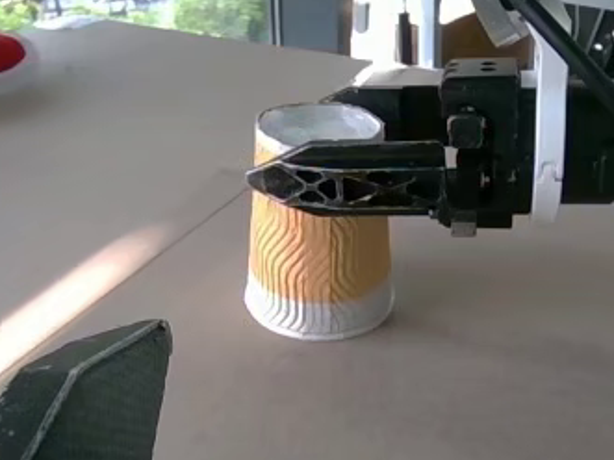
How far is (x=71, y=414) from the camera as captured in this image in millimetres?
72

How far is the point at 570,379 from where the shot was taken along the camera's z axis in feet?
1.030

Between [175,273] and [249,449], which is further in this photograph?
[175,273]

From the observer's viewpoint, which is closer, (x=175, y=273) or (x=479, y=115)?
(x=479, y=115)

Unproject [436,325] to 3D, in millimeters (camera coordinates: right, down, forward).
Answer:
(64, 47, 352)

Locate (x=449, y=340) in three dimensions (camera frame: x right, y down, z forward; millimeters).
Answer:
(68, 53, 343)

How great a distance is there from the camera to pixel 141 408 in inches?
3.53

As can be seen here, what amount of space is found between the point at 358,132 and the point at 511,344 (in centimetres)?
12.5

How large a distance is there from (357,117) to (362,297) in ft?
0.279

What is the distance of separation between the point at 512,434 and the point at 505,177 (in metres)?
0.106

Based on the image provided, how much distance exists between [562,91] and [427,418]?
0.140 m

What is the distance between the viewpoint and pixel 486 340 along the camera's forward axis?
1.117ft

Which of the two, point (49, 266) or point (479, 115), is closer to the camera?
point (479, 115)

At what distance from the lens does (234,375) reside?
0.324 metres

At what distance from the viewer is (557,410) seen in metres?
0.298

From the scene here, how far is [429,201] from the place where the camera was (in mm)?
273

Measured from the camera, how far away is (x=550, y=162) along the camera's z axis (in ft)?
0.827

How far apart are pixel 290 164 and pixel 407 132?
0.063 meters

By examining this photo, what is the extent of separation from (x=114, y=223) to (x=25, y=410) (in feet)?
1.293

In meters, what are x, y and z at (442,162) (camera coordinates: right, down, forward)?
(0.049, -0.024, 0.264)

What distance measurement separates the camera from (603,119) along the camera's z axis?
9.84 inches
